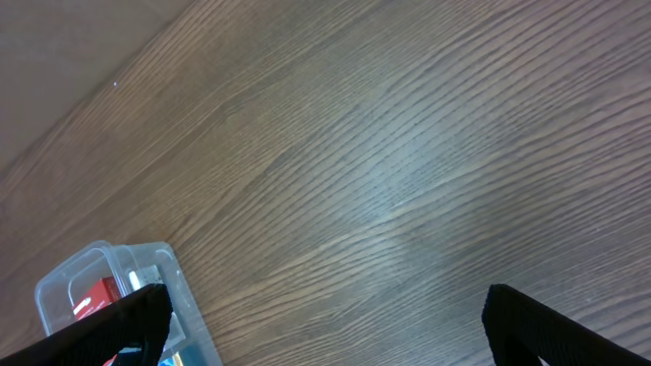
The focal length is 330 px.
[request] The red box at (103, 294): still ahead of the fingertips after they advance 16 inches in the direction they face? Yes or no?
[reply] No
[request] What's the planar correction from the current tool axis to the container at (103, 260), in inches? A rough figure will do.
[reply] Left by 10 inches; down by 7 inches
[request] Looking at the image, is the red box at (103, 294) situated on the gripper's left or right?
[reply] Left
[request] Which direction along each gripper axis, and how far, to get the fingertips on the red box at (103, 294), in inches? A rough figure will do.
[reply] Left by 10 inches; down by 8 inches; forward by 9 inches
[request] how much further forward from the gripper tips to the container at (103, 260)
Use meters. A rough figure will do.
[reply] 0.24 meters
